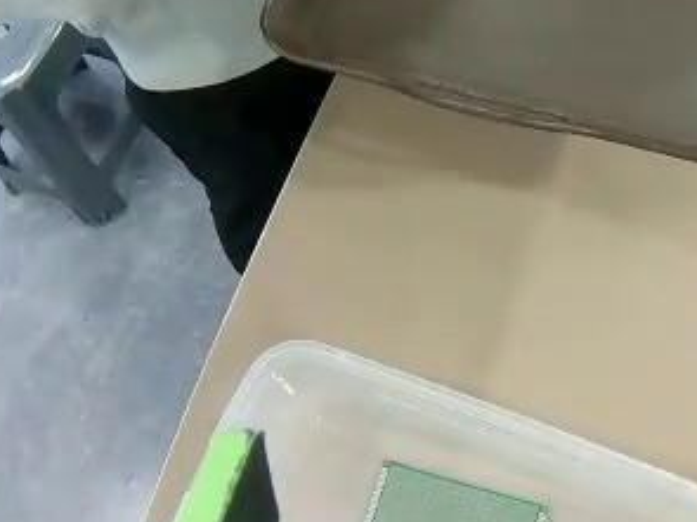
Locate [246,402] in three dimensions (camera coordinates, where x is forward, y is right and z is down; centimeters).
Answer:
(52.5, -6.4, 8.8)

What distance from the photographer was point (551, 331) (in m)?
0.606

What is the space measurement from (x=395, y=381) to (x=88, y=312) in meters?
1.253

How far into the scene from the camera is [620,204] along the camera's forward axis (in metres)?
0.631

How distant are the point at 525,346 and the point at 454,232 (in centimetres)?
10.4

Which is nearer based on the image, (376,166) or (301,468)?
(301,468)

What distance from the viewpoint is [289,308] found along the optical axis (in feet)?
2.118

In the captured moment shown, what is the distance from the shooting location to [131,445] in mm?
1529

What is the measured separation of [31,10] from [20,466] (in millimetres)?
1245

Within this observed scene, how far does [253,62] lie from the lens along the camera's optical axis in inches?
29.14

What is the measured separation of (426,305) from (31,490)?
3.909ft

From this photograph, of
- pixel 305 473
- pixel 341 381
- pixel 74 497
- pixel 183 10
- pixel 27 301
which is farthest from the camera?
pixel 27 301

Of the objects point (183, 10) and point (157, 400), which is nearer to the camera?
point (183, 10)

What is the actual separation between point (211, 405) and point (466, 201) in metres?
0.249

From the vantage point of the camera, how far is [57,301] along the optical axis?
166.3 centimetres

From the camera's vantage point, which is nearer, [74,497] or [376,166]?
[376,166]

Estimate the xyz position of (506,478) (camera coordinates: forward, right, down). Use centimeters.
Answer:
(57.3, 10.6, 15.2)

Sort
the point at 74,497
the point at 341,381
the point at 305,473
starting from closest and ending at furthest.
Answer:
the point at 341,381 → the point at 305,473 → the point at 74,497

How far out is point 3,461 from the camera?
155.5 cm

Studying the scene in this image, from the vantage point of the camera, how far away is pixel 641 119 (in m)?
0.442

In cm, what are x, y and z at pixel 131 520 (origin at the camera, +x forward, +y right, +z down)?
(147.7, -40.5, 47.1)

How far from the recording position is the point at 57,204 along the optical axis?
1.749 m

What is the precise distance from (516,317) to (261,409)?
0.199 m
